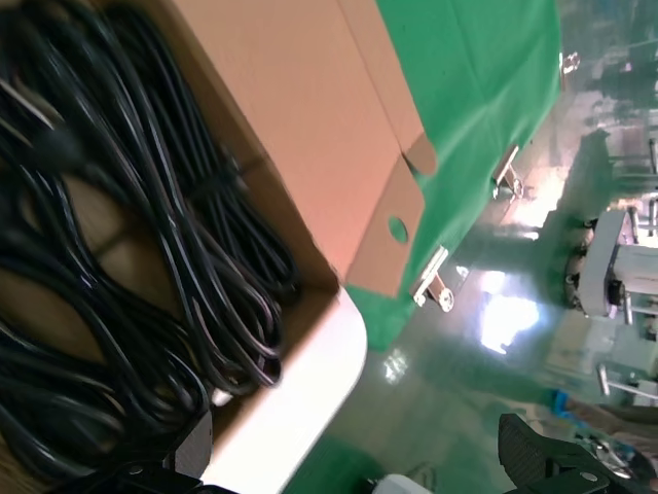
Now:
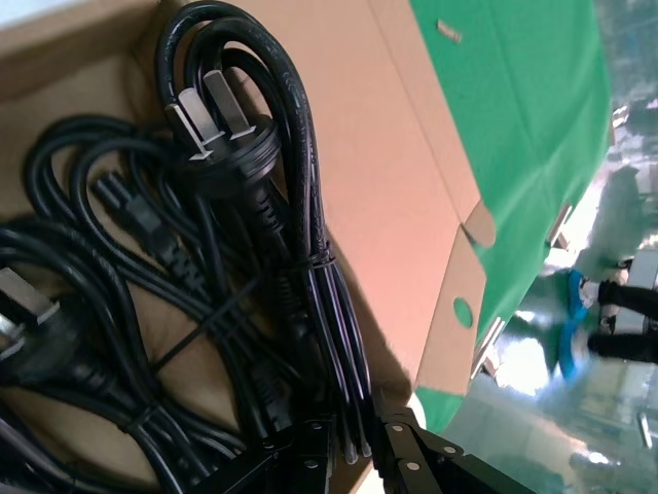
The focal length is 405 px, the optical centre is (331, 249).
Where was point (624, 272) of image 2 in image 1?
[590, 231]
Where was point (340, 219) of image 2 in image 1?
[266, 122]
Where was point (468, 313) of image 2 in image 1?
[403, 231]
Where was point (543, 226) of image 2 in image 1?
[489, 163]
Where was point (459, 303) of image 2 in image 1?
[394, 221]
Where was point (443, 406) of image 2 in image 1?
[386, 321]
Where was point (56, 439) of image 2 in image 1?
[2, 307]
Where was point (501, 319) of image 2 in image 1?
[444, 248]
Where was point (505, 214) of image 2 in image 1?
[449, 148]
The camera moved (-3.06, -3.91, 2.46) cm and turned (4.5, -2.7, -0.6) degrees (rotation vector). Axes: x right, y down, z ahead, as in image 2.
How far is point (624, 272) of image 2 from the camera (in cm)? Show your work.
Same point in image 1: (590, 231)
Lens distortion: small
Corrected for the turn = (590, 231) rotated by (-4.5, 2.7, 0.6) degrees = (618, 266)
Disparity in x = 618 − 624 = -6 px, too small to triangulate
Depth by eye ≈ 324.8 cm
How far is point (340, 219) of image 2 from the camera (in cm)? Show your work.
Same point in image 1: (266, 122)
Lens distortion: small
Corrected for the turn = (266, 122) rotated by (-4.5, 2.7, 0.6) degrees = (288, 156)
Disparity in y = 156 − 219 = -63 px
Pixels from centre = 156 − 249 = -93 px
Depth = (focal length × move down − pixels from centre × move ahead) / disparity = (405 × (-3.91) − (-93) × 2.46) / (-63) = (-1583.55 − (-228.78)) / (-63) = -1354.77 / (-63) = 21.5 cm
